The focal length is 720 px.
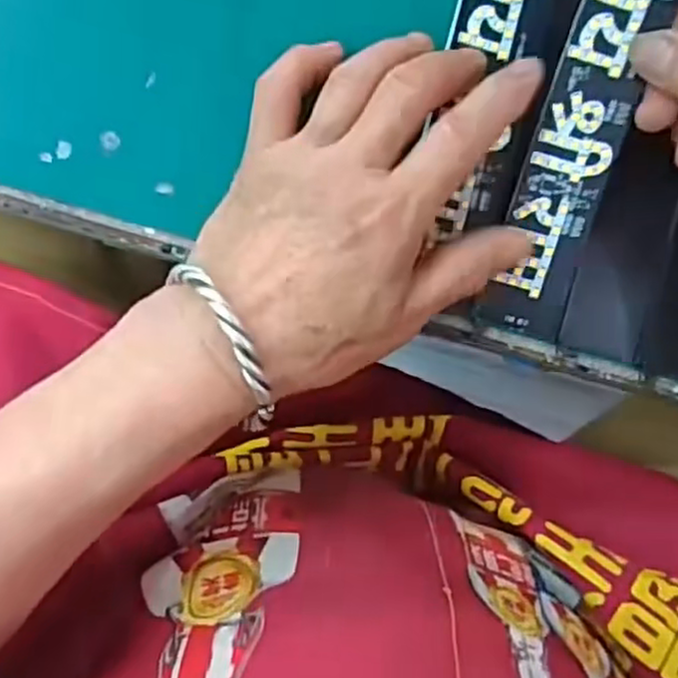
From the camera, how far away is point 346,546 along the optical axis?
0.300 metres

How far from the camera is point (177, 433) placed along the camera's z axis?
251 millimetres

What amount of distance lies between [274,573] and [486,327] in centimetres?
13.3

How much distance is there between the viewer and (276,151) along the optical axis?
0.264 m

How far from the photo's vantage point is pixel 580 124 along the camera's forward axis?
0.902ft

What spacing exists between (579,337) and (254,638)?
0.581 feet

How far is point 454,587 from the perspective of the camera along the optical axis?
0.289 meters

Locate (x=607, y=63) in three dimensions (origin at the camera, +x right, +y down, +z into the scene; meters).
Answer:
(0.103, -0.106, 0.265)

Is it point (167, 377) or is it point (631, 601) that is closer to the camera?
point (167, 377)

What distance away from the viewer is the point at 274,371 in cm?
25.4

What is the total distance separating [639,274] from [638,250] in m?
0.010

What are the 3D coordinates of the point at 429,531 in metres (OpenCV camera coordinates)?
(0.040, 0.084, 0.315)

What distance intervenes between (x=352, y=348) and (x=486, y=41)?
0.475 ft

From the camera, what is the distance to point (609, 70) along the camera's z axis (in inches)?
10.49

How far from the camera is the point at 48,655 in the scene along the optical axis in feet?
0.992

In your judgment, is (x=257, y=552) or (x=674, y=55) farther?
(x=257, y=552)

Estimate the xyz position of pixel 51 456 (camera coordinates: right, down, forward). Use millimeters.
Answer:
(-93, 38, 240)

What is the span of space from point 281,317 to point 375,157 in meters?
0.066

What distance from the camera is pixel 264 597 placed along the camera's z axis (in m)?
0.283

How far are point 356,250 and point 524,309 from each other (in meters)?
0.092
